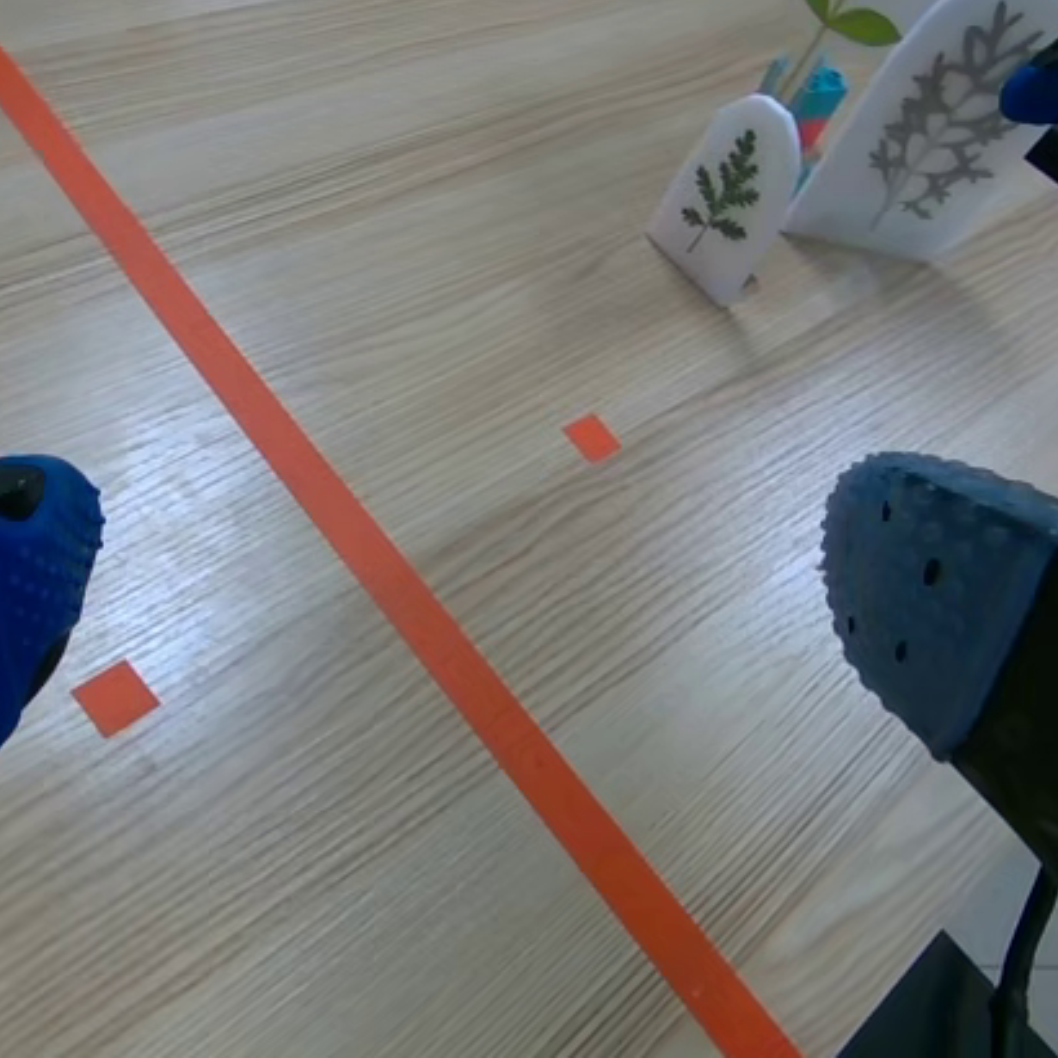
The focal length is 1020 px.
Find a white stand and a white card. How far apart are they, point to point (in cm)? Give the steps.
White stand: at (927, 143), depth ≈ 47.9 cm
White card: at (716, 225), depth ≈ 47.2 cm
Difference in the image plane ≈ 11.2 cm
Depth difference = 47.9 - 47.2 = 0.7 cm
Distance = sqrt(difference in the image plane^2 + depth difference^2) = sqrt(11.2^2 + 0.7^2) = 11.2 cm
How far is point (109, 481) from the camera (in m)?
0.363
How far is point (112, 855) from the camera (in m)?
0.289
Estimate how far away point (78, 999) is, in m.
0.267
